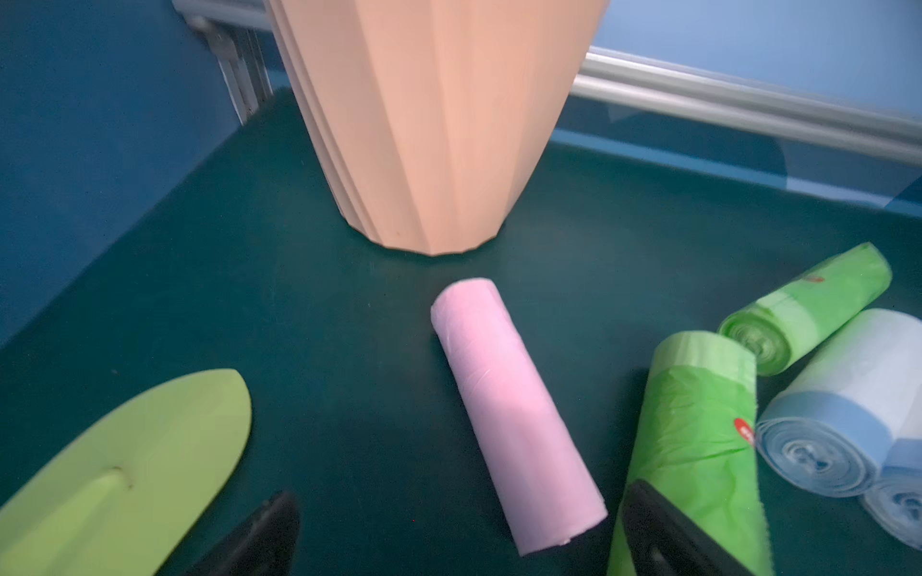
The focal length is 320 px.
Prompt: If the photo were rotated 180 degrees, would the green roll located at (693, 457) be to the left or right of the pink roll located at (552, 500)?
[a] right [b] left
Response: b

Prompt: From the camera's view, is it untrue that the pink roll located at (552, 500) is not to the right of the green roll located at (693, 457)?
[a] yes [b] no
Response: b

